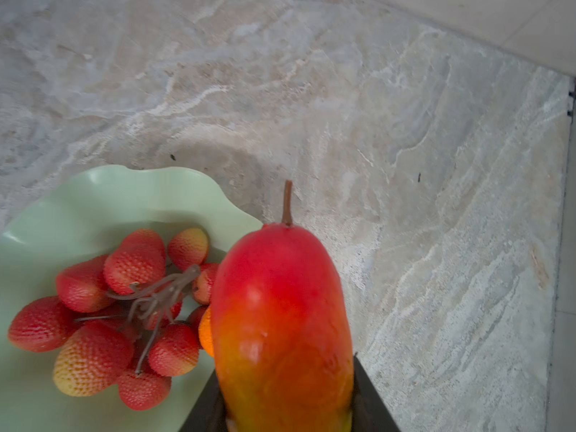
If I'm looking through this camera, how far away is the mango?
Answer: The distance between the lens and the mango is 2.5 inches.
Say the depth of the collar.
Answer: I'd need a view that shows the collar, and this one doesn't.
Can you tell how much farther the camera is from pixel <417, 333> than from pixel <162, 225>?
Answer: The extra depth of pixel <417, 333> over pixel <162, 225> is 1.4 inches.
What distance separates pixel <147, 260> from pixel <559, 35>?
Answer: The direct distance between pixel <147, 260> and pixel <559, 35> works out to 21.6 inches.
